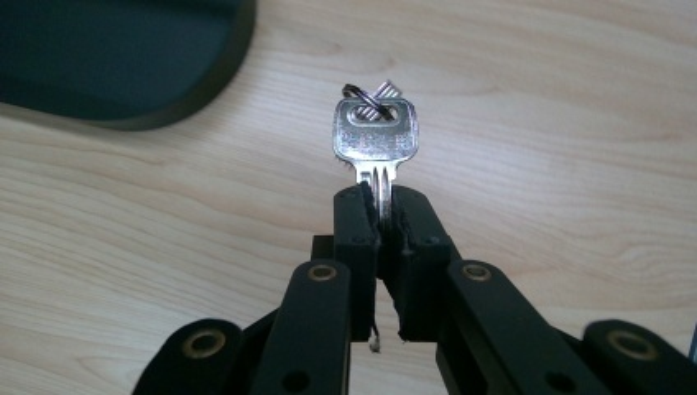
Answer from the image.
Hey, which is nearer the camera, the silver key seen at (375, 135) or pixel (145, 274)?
The silver key seen at (375, 135)

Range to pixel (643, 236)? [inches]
About 8.4 inches

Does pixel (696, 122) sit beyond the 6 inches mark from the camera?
Yes

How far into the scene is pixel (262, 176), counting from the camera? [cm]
About 21.4 centimetres

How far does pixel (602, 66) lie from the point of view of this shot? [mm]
About 214 millimetres

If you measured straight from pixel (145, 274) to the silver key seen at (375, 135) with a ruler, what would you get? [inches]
About 7.0 inches

